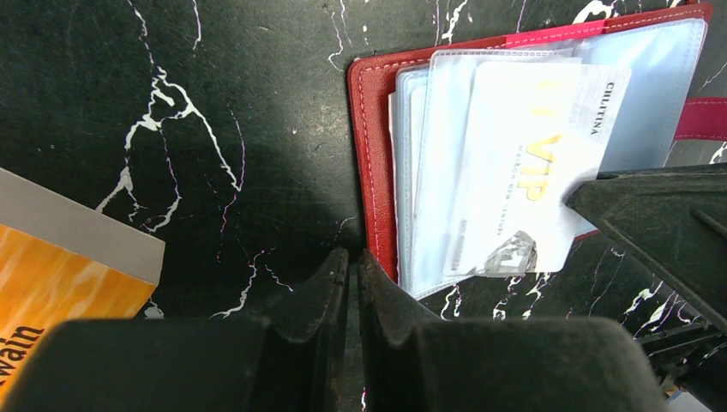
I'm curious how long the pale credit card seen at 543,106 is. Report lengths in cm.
about 8.4 centimetres

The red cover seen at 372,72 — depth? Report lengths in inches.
about 4.6 inches

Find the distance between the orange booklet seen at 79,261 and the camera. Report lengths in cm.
about 9.2 centimetres

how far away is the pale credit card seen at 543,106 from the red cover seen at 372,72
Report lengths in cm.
about 6.0 centimetres

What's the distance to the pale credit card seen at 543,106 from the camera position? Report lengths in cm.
about 12.5 centimetres

